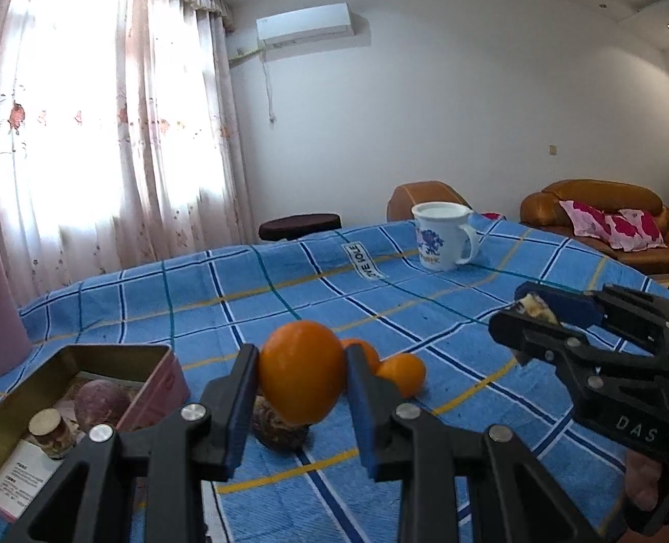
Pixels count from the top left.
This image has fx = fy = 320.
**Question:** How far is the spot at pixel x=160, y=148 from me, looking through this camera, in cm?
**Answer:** It's 142.5 cm away.

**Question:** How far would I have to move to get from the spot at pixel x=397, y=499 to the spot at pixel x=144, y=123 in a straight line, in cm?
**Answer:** Around 176.2 cm, point to point.

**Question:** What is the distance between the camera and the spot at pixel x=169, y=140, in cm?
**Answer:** 152.4 cm or so.

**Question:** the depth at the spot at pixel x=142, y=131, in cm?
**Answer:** The depth is 125.6 cm.

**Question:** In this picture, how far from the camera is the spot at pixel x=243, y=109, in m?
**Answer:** Somewhere near 2.396 m.

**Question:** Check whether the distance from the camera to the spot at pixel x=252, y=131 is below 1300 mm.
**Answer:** Nope.

